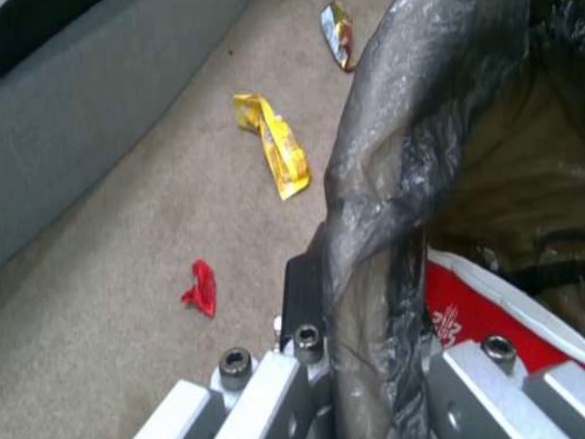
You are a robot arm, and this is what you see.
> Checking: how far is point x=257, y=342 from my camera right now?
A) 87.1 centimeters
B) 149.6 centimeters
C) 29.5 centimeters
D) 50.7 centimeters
D)
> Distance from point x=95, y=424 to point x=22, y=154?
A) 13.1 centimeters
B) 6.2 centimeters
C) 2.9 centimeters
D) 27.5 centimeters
D)
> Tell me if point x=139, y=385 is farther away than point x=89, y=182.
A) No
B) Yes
A)
